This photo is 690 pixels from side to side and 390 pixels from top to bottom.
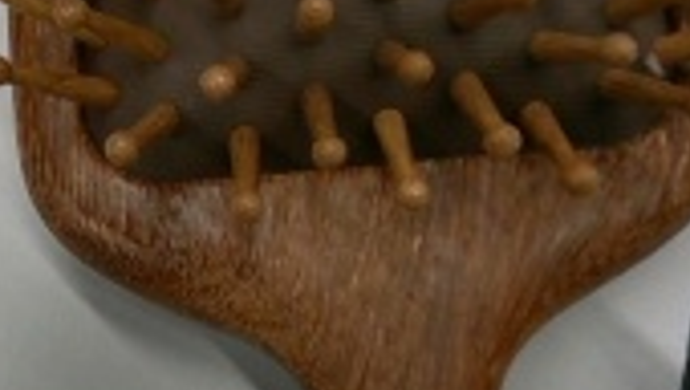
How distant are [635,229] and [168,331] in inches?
2.13

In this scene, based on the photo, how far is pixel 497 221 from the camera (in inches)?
3.81

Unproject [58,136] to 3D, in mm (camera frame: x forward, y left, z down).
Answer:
(95, 32, -7)

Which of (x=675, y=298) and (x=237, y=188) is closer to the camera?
(x=237, y=188)

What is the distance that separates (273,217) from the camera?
0.095 metres

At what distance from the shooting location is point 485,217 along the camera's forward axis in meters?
0.097

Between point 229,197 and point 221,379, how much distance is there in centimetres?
2.4

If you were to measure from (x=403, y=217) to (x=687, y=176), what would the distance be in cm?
3.1

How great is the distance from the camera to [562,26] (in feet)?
0.312

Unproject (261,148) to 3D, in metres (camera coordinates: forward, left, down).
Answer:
(0.094, 0.009, -0.005)

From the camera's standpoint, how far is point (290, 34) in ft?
0.302

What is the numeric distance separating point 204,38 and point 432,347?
4.0 cm

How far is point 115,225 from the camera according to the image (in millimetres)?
94

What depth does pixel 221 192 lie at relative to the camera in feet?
0.311

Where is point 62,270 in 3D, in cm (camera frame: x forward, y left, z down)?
(10.7, 3.6, 0.9)

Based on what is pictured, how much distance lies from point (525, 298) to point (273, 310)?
0.027 meters

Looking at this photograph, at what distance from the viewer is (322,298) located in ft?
0.306

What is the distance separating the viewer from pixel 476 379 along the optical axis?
93mm
